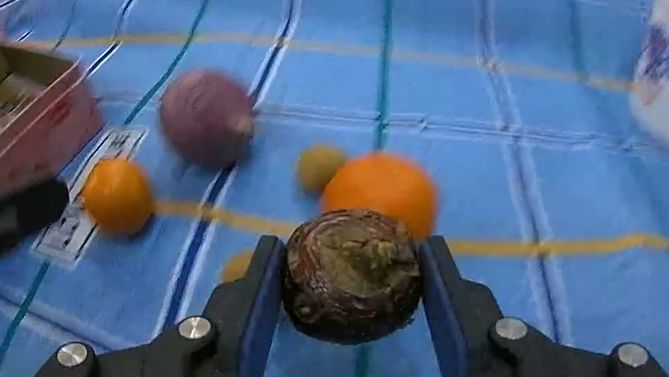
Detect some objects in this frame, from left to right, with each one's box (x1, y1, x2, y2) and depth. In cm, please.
orange fruit: [81, 158, 153, 236], 16.8 cm
purple onion: [160, 70, 255, 168], 18.9 cm
small yellow-green fruit: [219, 251, 253, 282], 15.0 cm
small yellow-green fruit: [295, 145, 348, 196], 19.3 cm
orange fruit: [321, 151, 438, 240], 16.3 cm

